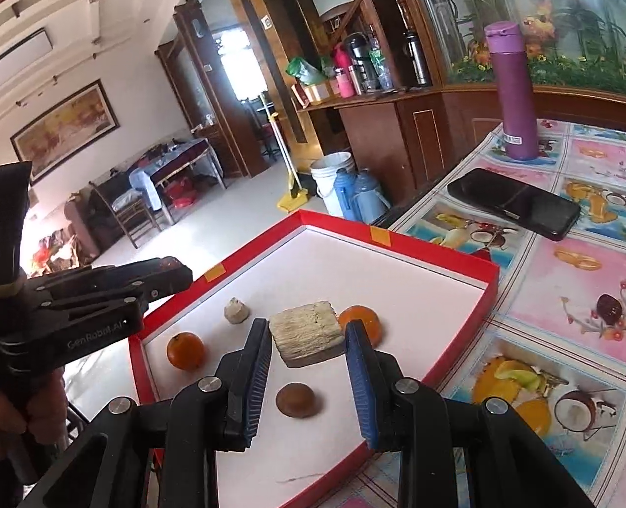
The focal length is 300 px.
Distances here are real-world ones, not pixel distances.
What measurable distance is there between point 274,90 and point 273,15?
61.1 centimetres

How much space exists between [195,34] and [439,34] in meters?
3.036

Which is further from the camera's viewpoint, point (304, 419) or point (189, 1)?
point (189, 1)

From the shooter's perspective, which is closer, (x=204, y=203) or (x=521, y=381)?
(x=521, y=381)

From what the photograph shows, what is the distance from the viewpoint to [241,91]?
12.034ft

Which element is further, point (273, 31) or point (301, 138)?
point (301, 138)

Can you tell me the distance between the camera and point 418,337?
0.202 meters

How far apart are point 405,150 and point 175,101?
4456 mm

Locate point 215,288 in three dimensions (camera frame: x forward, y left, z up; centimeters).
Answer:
(33.9, 11.3, -4.1)

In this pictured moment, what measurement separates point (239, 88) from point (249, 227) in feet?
8.035

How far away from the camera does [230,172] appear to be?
3.967 m

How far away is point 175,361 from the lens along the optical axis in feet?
0.758

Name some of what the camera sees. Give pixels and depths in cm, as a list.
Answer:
- round nut [298,399]: 17.0 cm
- bottle [516,93]: 32.9 cm
- tray [455,261]: 22.3 cm
- phone [515,202]: 28.7 cm

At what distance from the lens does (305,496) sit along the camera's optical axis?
0.387ft

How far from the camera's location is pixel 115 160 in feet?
12.762

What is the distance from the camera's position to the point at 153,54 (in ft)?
12.149

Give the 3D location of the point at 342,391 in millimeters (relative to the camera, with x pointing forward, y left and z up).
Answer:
(187, -20, -91)

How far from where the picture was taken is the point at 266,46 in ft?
5.900
